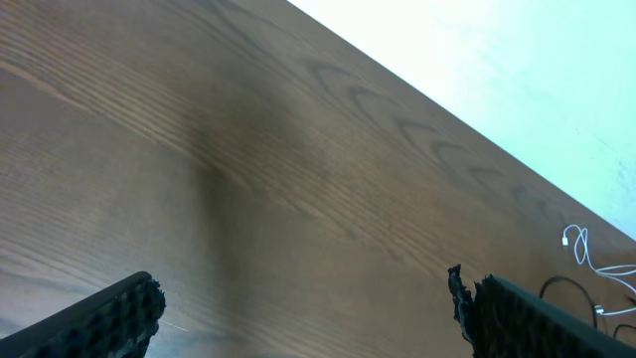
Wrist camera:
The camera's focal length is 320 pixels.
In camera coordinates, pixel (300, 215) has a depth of forty-eight centimetres.
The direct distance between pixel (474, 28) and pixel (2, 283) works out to sixty-nine centimetres.
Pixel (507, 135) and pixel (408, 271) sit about forty centimetres from each other.
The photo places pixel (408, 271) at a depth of fifty-four centimetres.
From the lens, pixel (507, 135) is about seventy-one centimetres away.
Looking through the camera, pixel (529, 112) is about sixty-three centimetres away.
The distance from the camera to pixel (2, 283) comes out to thirty-two centimetres.
